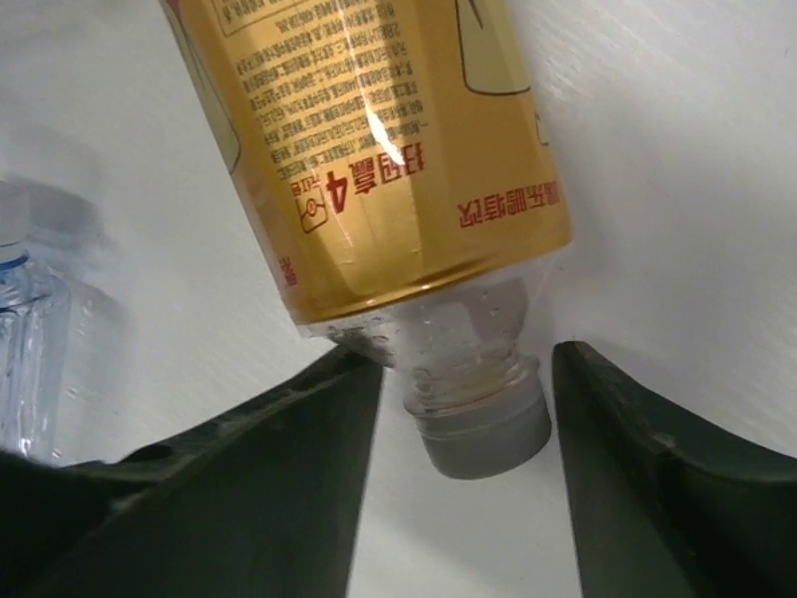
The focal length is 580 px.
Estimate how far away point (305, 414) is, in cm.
9.0
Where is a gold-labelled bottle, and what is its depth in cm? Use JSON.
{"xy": [351, 50], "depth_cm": 9.1}
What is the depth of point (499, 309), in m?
0.111
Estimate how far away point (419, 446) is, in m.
0.174
